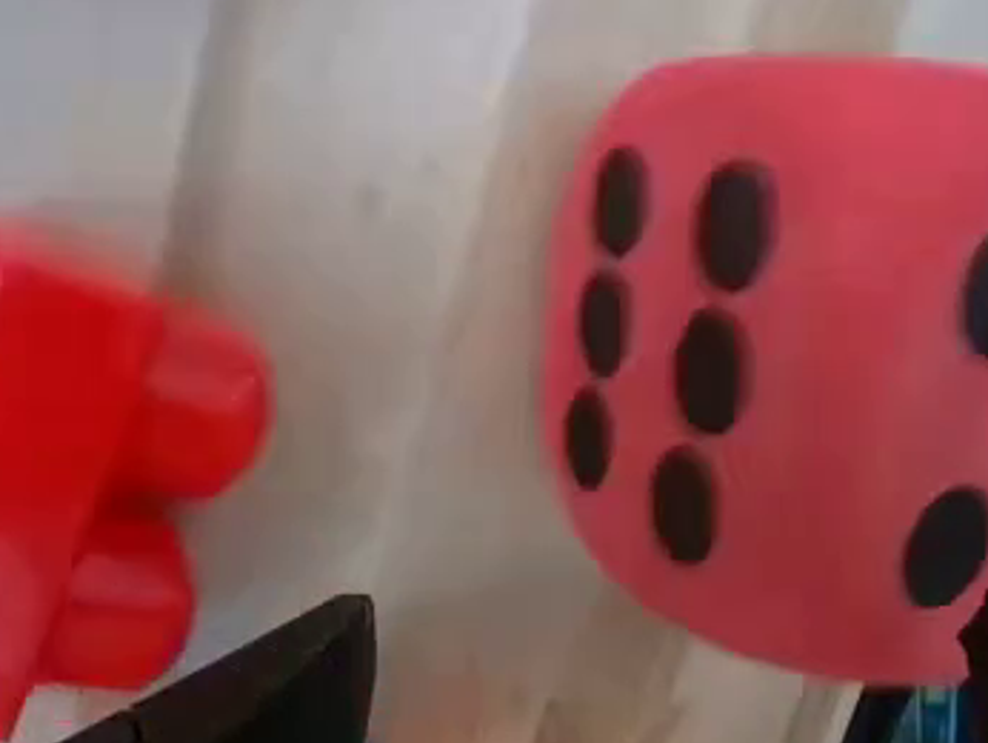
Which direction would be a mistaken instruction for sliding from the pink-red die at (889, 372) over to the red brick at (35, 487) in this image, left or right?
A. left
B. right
B.
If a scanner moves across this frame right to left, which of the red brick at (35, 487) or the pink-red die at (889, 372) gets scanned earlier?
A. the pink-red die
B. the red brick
A.
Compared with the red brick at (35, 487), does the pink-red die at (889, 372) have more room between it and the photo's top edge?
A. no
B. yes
A.
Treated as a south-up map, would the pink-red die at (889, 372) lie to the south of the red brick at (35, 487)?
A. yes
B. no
A.
